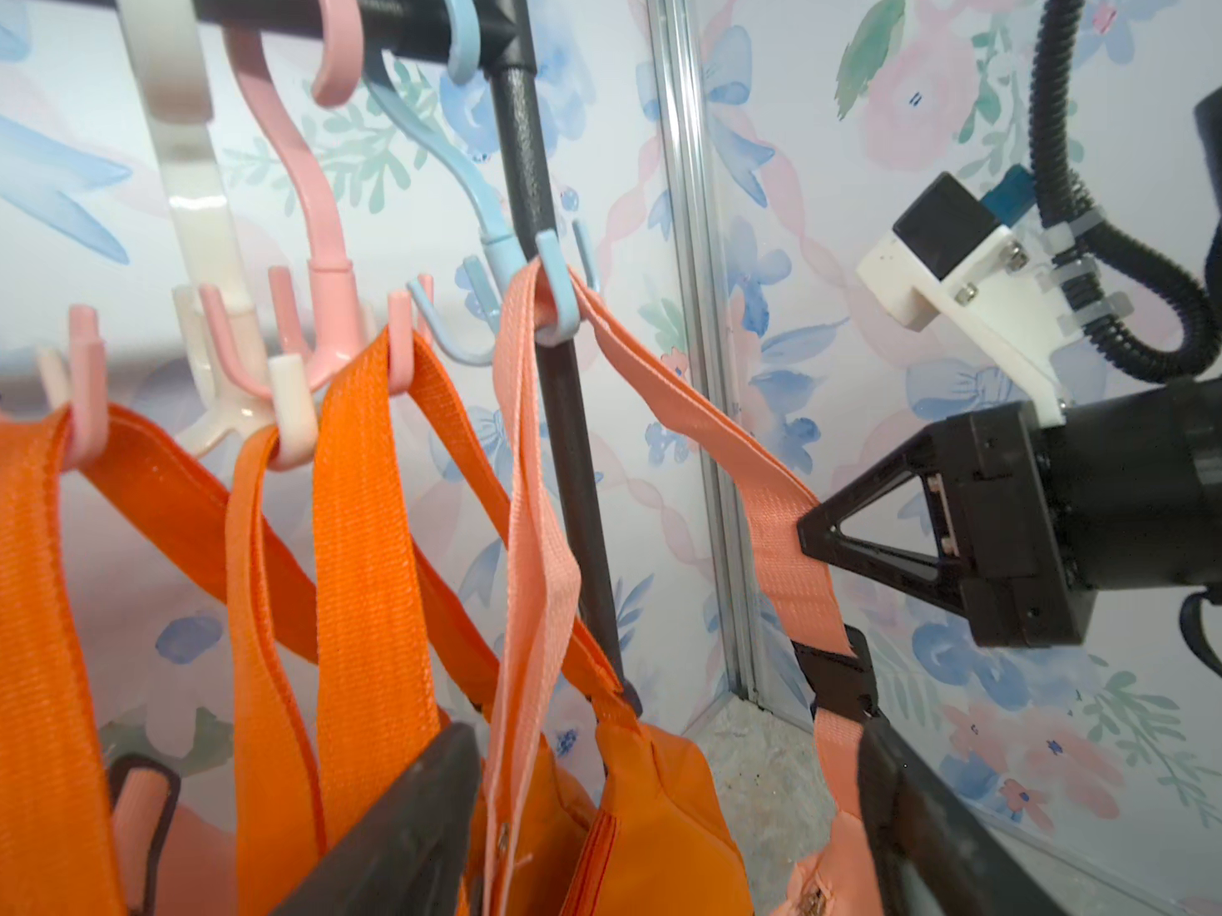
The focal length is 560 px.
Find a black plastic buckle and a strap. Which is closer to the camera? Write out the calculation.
Black plastic buckle: pixel (838, 675), depth ≈ 26.5 cm
Strap: pixel (278, 782), depth ≈ 13.6 cm
Compare the depths: 13.6 < 26.5
Closer: strap
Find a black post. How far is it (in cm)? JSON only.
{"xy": [527, 172], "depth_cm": 20.2}
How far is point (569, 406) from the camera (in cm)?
22.5
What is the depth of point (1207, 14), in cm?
32.2
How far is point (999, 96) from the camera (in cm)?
40.0
